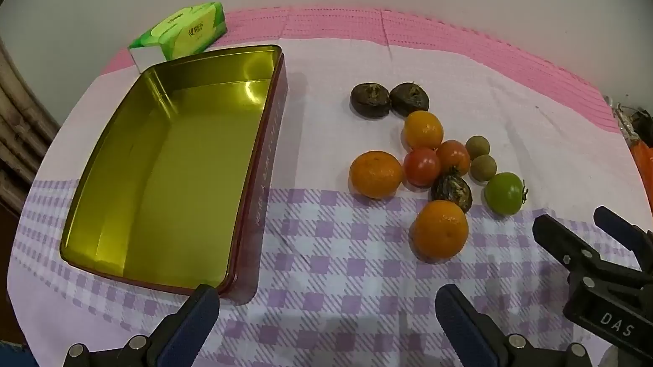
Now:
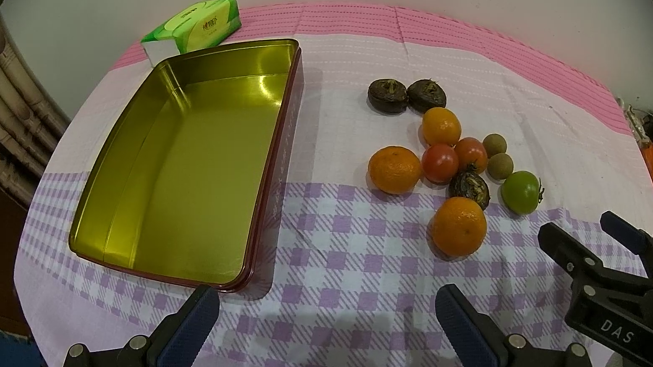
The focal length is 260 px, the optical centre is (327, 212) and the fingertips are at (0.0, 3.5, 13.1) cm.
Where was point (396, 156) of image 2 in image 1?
[377, 161]
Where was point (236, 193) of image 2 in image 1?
[222, 199]
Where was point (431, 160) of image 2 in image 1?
[413, 163]
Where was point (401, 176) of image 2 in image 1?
[382, 181]
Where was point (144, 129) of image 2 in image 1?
[132, 135]
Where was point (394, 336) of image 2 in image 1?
[378, 338]
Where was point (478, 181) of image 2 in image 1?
[461, 184]
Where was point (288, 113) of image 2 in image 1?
[270, 119]
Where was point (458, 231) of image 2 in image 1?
[440, 234]
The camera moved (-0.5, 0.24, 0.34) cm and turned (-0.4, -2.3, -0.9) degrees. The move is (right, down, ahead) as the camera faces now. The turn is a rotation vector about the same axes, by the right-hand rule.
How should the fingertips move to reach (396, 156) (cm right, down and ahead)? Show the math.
In image 1: (377, 161)
Lens distortion: small
Corrected for the turn = (377, 161) rotated by (0.4, 2.3, 0.9) degrees = (389, 160)
Shift in x = 389 - 396 = -7 px, too small to triangulate
Estimated depth ≈ 17.5 cm
Right of the camera ≈ 4.9 cm
Down from the camera ≈ -3.9 cm
Offset = (right, down, depth) - fingertips = (4.9, -3.9, 17.5) - (0.0, 3.5, 13.1) = (4.9, -7.4, 4.4) cm
Between the fingers? no
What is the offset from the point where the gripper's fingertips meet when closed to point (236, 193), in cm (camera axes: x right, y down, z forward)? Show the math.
In image 1: (222, 199)
Lens distortion: small
Corrected for the turn = (222, 199) rotated by (0.4, 2.3, 0.9) degrees = (234, 196)
Shift in y = 196 - 193 = 3 px, too small to triangulate
Estimated depth ≈ 19.9 cm
Right of the camera ≈ -7.3 cm
Down from the camera ≈ -1.5 cm
Offset = (right, down, depth) - fingertips = (-7.3, -1.5, 19.9) - (0.0, 3.5, 13.1) = (-7.3, -5.0, 6.8) cm
Between the fingers? no
